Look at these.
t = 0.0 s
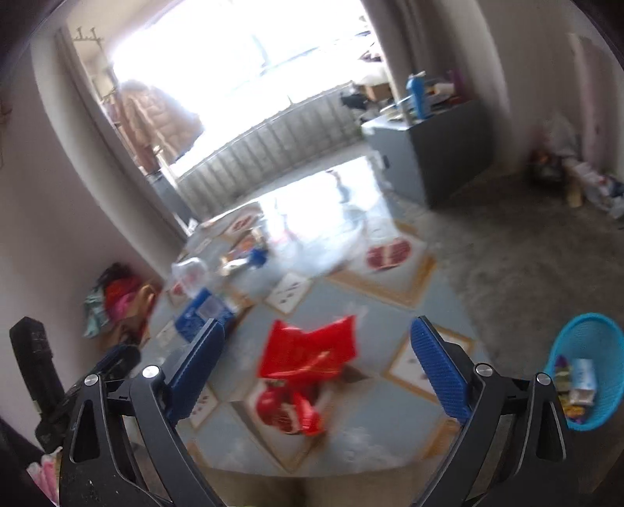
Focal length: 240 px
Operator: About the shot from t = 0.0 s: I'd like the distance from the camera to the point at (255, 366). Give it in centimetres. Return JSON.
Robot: {"estimate_cm": 23.9}
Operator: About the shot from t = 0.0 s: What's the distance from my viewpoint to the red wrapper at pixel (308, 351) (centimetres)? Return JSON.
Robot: {"estimate_cm": 20.4}
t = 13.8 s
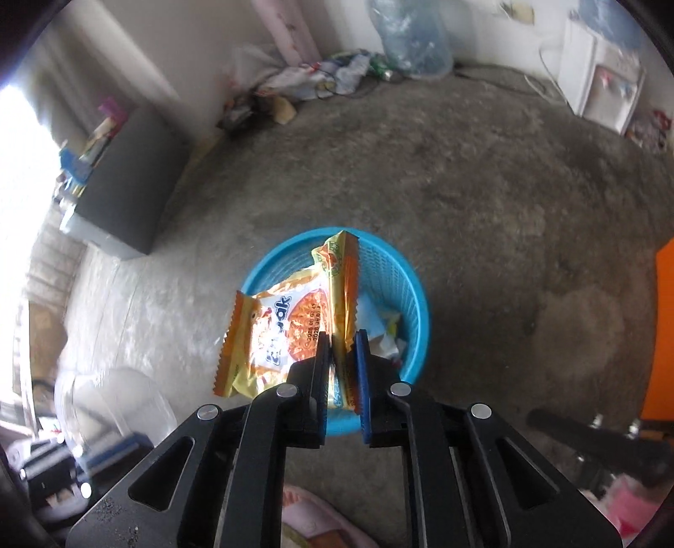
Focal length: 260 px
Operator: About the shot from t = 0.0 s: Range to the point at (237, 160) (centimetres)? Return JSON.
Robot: {"estimate_cm": 210.6}
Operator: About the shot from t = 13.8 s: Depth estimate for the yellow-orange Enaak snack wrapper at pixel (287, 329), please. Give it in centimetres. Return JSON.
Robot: {"estimate_cm": 13.5}
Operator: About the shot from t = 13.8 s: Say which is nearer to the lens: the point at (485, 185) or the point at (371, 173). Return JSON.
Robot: {"estimate": "point at (485, 185)"}
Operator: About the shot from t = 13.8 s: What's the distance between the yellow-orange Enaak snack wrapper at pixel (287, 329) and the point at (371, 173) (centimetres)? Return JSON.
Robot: {"estimate_cm": 54.9}
